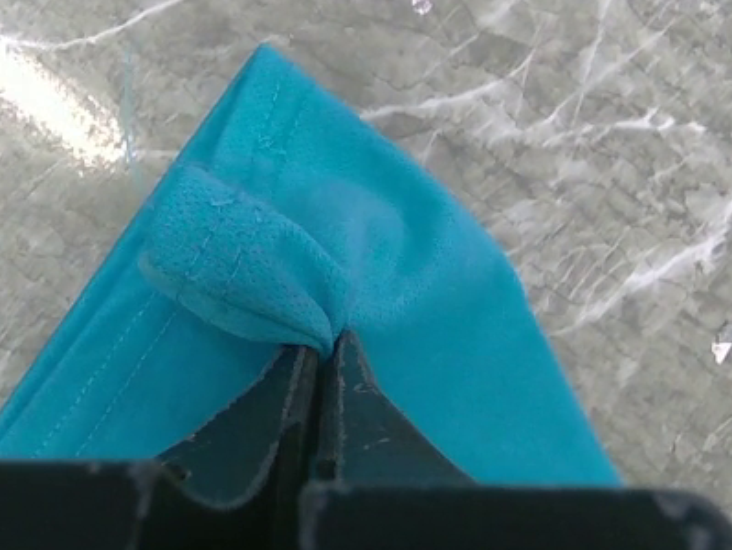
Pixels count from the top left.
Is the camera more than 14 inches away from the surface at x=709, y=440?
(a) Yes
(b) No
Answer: b
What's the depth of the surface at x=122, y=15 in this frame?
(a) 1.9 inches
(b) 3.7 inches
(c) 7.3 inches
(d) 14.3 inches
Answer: c
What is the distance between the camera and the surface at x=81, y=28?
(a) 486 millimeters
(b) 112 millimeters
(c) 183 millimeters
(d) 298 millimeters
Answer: c
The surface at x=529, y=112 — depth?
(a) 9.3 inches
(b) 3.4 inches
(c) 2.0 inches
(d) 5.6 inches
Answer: a
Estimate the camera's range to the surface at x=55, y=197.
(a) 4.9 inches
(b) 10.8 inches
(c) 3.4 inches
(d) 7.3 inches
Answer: d
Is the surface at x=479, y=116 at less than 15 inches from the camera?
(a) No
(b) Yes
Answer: b
